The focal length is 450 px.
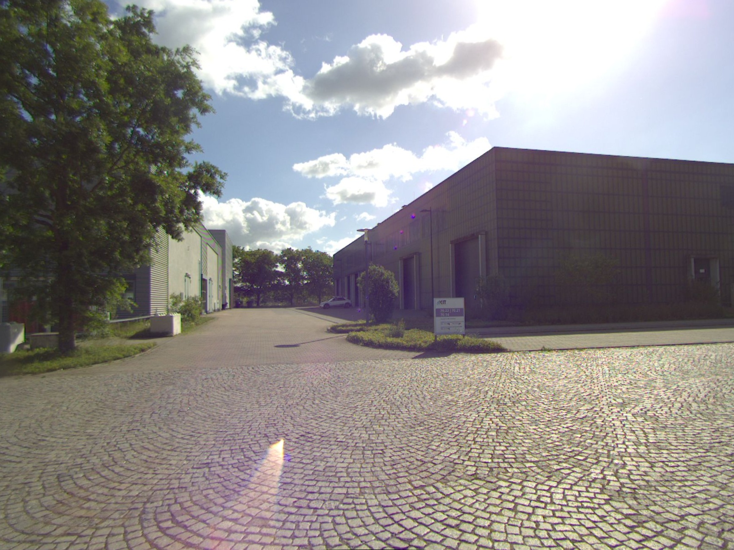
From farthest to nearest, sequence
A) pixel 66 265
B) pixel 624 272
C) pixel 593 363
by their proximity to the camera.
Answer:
pixel 624 272 > pixel 66 265 > pixel 593 363

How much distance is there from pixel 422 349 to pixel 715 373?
241 inches

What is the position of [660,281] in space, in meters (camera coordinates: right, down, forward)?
(20.37, 0.45, 30.90)

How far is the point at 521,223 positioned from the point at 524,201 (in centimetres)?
145

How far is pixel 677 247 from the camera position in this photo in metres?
31.3

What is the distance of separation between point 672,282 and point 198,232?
39.5 meters

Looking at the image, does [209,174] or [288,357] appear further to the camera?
[209,174]

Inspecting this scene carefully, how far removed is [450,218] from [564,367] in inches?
1060

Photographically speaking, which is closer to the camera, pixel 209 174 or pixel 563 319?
pixel 209 174

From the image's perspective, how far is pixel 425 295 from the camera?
40.5 metres

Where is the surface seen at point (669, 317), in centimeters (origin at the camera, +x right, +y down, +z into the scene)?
(1413, 192, 2085)

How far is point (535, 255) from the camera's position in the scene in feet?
94.0

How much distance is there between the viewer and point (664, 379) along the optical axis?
7.33 m

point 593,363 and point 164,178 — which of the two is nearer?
point 593,363

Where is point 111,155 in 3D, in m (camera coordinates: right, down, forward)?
(-5.78, -2.61, 10.37)

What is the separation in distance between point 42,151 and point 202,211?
5232mm

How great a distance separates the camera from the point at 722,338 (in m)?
13.3

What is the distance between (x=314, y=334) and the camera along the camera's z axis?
54.0 ft

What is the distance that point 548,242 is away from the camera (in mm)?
28995

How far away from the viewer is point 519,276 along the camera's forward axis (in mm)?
28403

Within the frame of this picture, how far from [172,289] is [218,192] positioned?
18.2 metres

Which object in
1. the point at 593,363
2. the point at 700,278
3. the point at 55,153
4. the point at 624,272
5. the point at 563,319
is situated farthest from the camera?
the point at 624,272

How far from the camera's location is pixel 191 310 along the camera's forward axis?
81.4 feet
